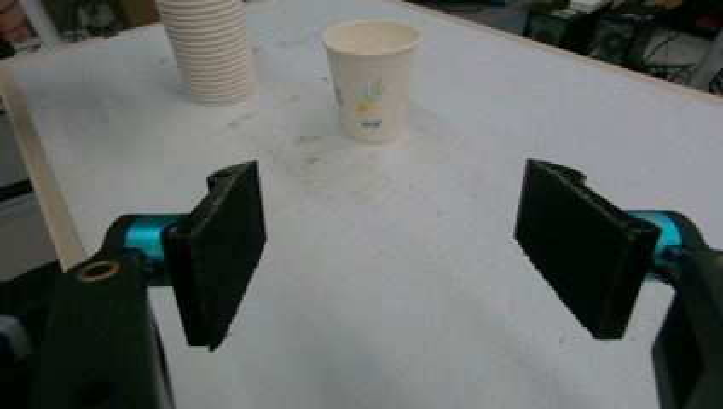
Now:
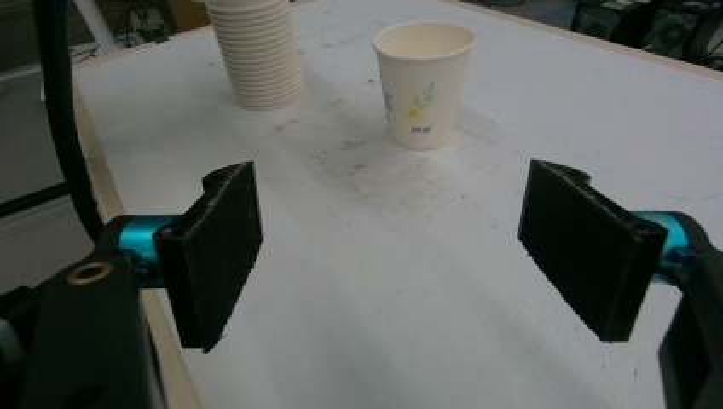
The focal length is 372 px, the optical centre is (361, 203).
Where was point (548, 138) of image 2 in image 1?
[491, 133]
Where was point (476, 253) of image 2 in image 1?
[422, 239]
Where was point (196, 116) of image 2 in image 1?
[147, 112]
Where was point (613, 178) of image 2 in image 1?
hidden
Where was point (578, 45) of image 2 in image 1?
[522, 47]
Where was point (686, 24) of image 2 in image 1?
[624, 34]
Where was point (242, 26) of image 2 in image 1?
[193, 21]
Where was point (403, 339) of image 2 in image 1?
[350, 322]
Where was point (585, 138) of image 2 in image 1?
[525, 132]
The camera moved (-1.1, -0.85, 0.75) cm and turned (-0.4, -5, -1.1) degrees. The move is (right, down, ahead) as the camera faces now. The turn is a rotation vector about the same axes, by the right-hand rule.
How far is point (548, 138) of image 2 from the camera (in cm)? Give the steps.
Same point in image 1: (491, 133)
Lens distortion: small
Corrected for the turn = (491, 133) rotated by (0.4, 5, 1.1) degrees = (530, 131)
Parallax in x = 530 − 548 = -18 px
Pixels from centre = 530 − 361 = 169 px
Depth = (focal length × move right − pixels from centre × move ahead) / parallax = (372 × (-1.1) − 169 × 0.75) / (-18) = (-409.2 − 126.75) / (-18) = -535.95 / (-18) = 29.8 cm
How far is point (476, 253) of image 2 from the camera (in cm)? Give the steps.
Same point in image 1: (422, 239)
Lens distortion: small
Corrected for the turn = (422, 239) rotated by (0.4, 5, 1.1) degrees = (455, 239)
Parallax in x = 455 − 476 = -21 px
Pixels from centre = 455 − 361 = 94 px
Depth = (focal length × move right − pixels from centre × move ahead) / parallax = (372 × (-1.1) − 94 × 0.75) / (-21) = (-409.2 − 70.5) / (-21) = -479.7 / (-21) = 22.8 cm
